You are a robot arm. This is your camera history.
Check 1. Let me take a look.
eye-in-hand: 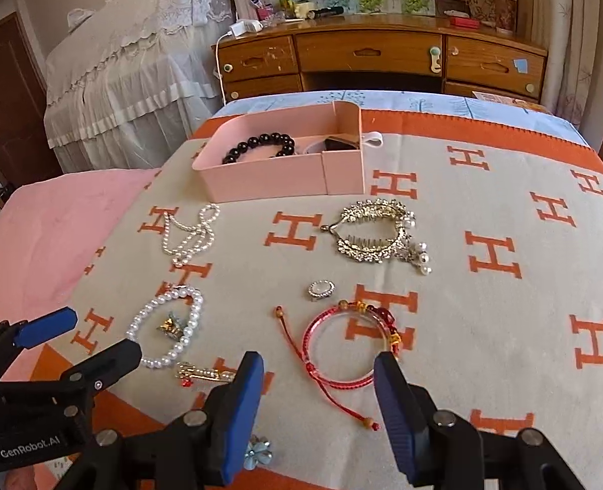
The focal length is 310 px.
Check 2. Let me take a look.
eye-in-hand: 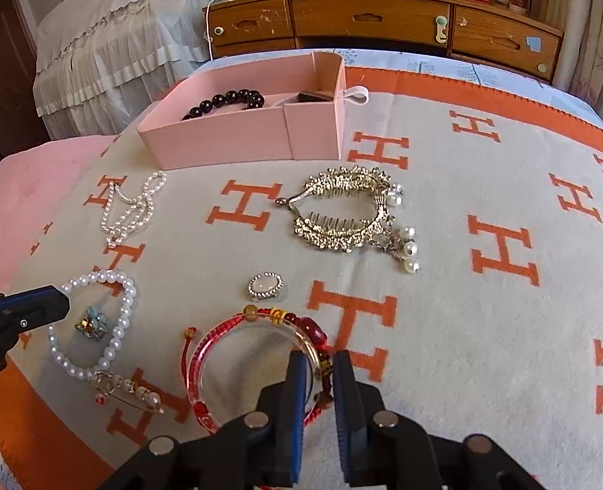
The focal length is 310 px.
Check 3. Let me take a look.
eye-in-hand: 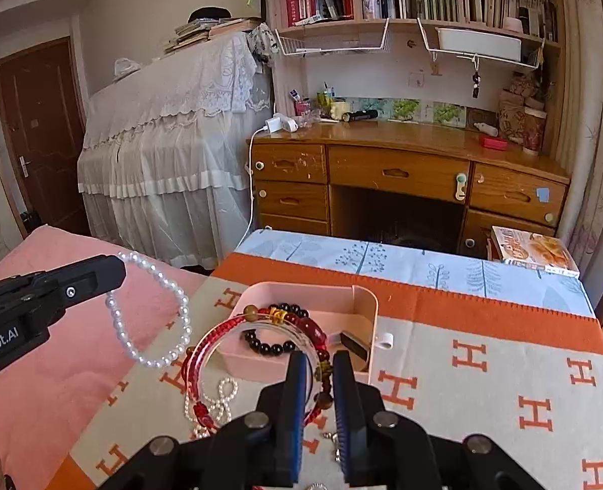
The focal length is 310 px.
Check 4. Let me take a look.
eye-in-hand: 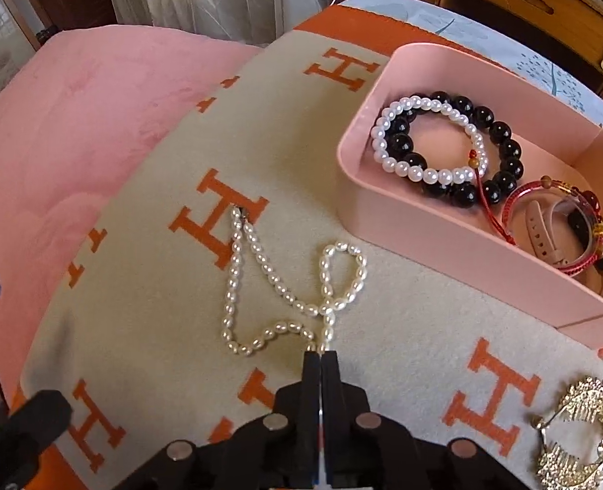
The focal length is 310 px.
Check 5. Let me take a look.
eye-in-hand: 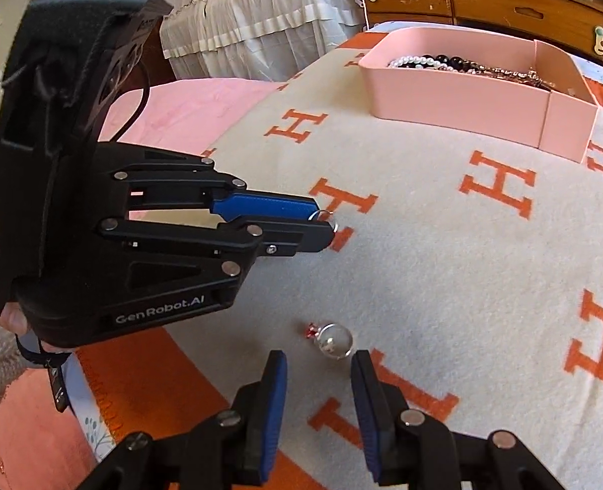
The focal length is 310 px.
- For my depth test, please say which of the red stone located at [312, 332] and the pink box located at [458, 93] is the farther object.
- the pink box
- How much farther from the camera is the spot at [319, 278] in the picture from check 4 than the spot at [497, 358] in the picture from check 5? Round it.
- 0.04 meters
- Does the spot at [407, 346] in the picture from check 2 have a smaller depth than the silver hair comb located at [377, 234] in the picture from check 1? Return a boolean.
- true
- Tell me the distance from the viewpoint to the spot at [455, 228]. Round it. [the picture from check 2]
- approx. 0.17 meters
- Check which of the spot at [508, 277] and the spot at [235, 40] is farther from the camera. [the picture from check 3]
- the spot at [235, 40]
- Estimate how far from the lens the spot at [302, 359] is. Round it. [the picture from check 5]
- approx. 0.14 meters
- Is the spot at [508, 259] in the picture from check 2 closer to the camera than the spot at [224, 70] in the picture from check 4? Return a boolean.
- true
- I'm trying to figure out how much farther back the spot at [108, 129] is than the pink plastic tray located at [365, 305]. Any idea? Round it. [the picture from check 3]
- approx. 1.20 meters
